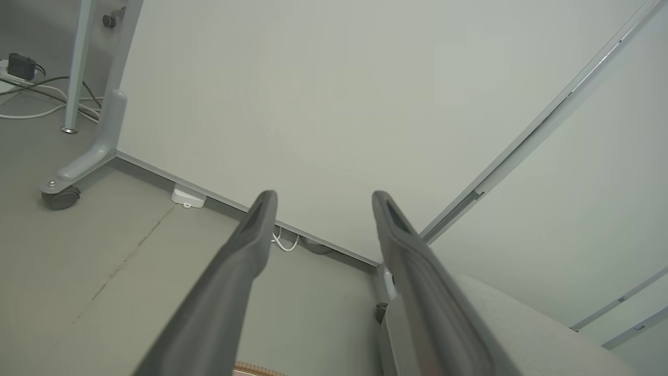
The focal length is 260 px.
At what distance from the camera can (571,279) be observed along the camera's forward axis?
42.11 inches

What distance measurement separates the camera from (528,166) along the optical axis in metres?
0.781

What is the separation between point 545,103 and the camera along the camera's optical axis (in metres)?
0.680

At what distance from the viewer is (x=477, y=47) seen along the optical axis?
60.5 centimetres

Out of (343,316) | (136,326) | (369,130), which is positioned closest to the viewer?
(136,326)

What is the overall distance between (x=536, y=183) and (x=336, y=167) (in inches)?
25.61

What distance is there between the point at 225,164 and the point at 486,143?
75.6 cm

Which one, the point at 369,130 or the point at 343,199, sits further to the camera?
the point at 343,199

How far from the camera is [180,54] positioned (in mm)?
580

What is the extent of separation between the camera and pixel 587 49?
613 millimetres

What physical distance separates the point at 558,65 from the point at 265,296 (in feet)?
3.202

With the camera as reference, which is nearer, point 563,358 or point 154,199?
point 563,358

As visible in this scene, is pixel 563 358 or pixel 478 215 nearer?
pixel 563 358

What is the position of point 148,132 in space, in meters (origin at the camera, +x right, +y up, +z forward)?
(-0.495, 0.129, 0.667)

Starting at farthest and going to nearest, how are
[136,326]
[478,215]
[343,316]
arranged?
1. [478,215]
2. [343,316]
3. [136,326]

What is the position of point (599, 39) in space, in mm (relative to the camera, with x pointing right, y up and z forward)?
(664, 353, 601)

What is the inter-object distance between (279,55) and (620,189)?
1184 millimetres

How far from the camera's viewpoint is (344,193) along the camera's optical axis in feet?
2.615

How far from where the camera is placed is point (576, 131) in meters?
0.723

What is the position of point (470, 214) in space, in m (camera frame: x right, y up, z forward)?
(0.466, -0.116, 0.869)

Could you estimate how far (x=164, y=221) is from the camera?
0.693 meters

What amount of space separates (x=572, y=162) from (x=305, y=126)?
83.0 cm

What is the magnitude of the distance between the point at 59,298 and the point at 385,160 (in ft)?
2.545
